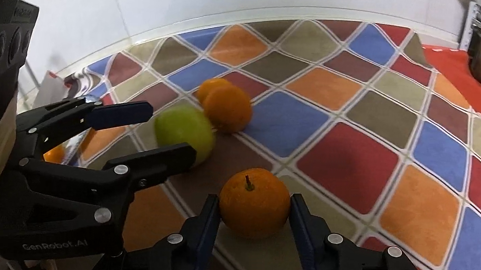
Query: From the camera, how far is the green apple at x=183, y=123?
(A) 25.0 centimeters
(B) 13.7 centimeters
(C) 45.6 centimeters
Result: (B)
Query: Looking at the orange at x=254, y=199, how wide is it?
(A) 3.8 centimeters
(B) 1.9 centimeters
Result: (A)
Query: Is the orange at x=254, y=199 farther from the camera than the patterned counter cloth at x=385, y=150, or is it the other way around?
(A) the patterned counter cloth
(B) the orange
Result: (A)
